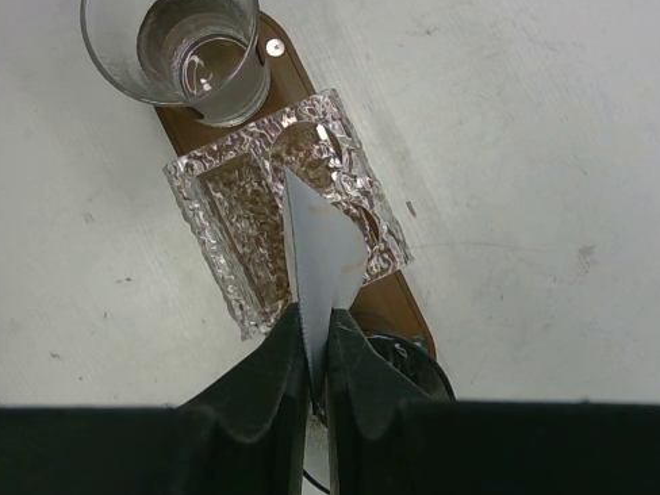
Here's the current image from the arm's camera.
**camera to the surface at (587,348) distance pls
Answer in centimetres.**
38.0 cm

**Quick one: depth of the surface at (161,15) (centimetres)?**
29.1 cm

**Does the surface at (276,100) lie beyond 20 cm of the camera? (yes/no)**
yes

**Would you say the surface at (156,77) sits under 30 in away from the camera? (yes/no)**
yes

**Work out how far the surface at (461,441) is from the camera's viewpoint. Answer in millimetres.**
32 mm

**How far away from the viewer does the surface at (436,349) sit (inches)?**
15.1 in

